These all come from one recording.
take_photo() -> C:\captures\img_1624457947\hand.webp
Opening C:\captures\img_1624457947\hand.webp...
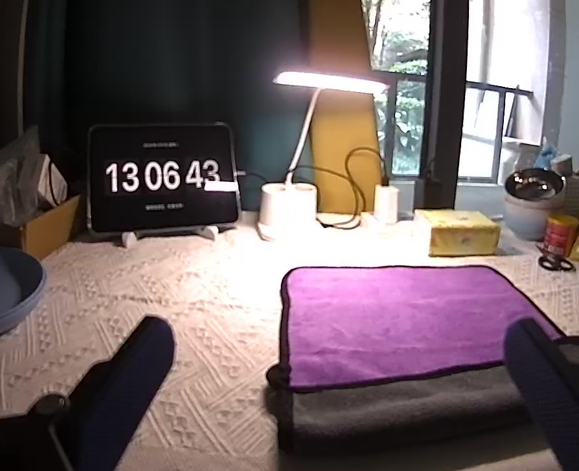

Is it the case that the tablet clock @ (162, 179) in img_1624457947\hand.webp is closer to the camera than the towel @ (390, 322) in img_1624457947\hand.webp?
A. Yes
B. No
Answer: B. No
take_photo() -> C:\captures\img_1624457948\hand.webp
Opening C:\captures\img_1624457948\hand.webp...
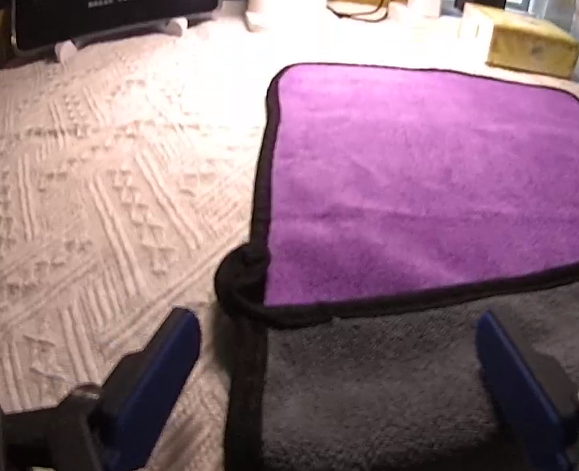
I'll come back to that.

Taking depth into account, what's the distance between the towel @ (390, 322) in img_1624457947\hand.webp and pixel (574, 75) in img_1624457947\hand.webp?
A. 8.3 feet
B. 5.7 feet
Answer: A. 8.3 feet
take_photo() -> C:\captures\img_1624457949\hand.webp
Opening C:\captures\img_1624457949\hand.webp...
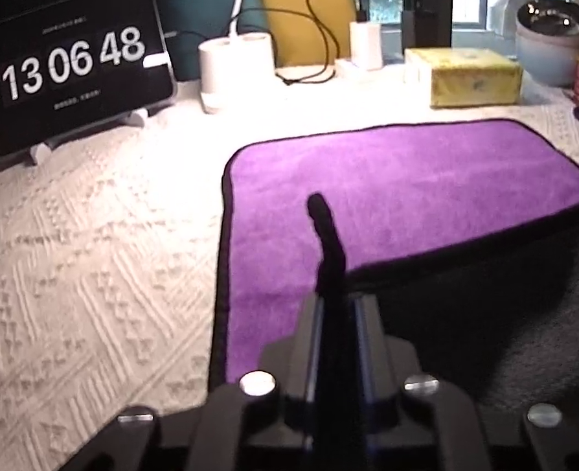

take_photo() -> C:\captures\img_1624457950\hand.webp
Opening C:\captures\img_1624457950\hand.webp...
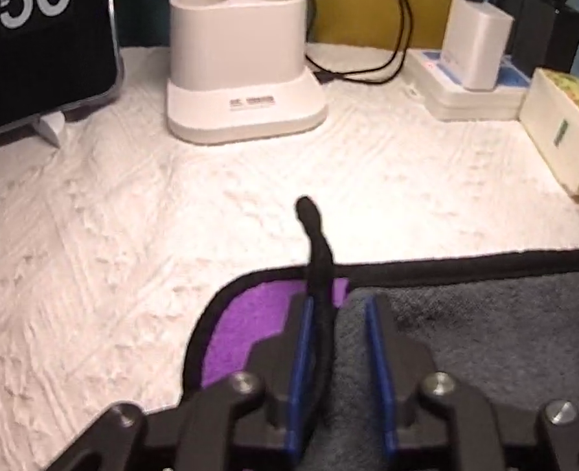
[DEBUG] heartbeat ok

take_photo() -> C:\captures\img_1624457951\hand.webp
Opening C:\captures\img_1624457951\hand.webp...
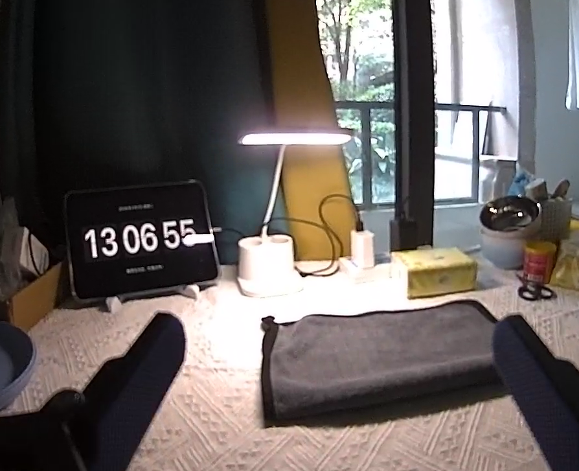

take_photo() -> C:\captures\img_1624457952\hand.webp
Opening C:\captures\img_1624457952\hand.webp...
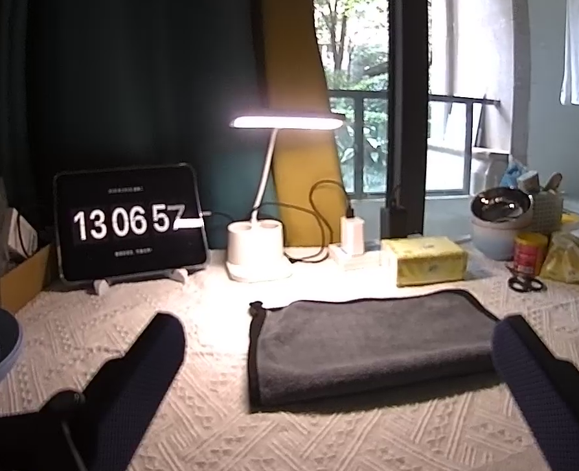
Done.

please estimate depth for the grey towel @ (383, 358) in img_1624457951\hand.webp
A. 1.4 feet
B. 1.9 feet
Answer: A. 1.4 feet
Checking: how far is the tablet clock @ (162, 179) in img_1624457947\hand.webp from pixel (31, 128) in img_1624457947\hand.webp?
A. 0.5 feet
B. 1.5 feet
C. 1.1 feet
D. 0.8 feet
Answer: D. 0.8 feet
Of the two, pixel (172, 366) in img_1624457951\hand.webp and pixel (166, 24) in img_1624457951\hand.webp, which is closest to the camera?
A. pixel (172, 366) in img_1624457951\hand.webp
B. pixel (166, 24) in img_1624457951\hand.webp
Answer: A. pixel (172, 366) in img_1624457951\hand.webp
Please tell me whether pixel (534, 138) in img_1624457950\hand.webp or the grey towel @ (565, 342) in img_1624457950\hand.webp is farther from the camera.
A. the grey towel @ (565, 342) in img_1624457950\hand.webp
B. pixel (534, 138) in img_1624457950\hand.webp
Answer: B. pixel (534, 138) in img_1624457950\hand.webp
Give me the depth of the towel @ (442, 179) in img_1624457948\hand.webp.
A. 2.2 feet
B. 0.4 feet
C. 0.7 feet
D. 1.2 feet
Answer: C. 0.7 feet
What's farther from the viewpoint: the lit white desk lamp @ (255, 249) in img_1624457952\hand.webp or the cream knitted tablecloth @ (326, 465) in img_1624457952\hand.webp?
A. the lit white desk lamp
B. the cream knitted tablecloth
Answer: A. the lit white desk lamp
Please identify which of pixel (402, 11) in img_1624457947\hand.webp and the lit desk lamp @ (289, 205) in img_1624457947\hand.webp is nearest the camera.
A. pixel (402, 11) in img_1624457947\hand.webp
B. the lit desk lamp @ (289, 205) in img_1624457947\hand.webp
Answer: B. the lit desk lamp @ (289, 205) in img_1624457947\hand.webp
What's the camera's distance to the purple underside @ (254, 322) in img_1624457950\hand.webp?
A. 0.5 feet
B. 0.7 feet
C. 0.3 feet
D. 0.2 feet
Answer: A. 0.5 feet
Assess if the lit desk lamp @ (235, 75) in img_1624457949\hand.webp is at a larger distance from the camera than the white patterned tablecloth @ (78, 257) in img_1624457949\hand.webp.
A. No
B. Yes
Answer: B. Yes
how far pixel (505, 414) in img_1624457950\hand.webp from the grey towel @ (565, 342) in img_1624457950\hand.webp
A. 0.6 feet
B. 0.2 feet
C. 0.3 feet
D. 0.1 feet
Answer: C. 0.3 feet
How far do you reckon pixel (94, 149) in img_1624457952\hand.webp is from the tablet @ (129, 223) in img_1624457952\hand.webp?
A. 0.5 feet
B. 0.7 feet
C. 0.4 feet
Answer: A. 0.5 feet
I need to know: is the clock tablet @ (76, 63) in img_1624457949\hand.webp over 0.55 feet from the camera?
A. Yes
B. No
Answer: A. Yes
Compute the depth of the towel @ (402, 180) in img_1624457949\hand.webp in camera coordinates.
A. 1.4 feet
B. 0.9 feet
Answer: B. 0.9 feet
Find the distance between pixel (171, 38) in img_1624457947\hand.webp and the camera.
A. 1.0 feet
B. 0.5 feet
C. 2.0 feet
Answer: C. 2.0 feet
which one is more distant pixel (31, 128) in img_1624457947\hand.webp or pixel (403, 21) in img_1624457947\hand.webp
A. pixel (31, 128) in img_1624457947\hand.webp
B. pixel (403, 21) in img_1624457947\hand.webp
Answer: B. pixel (403, 21) in img_1624457947\hand.webp
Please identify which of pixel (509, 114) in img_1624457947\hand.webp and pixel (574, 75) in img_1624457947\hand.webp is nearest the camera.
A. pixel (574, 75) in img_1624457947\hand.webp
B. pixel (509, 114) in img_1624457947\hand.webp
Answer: A. pixel (574, 75) in img_1624457947\hand.webp
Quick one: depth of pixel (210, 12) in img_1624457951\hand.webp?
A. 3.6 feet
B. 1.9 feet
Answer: B. 1.9 feet
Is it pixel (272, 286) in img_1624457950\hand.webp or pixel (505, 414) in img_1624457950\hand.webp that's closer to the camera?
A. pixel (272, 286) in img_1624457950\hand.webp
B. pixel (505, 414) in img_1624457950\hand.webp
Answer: B. pixel (505, 414) in img_1624457950\hand.webp
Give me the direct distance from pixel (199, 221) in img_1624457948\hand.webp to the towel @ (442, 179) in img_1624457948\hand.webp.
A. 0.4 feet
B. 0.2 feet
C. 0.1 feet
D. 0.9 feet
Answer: A. 0.4 feet
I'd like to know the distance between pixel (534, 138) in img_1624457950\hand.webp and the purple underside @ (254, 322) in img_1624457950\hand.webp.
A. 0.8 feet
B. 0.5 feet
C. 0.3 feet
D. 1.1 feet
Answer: A. 0.8 feet
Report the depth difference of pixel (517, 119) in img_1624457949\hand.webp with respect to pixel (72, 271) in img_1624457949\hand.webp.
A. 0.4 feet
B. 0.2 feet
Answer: A. 0.4 feet
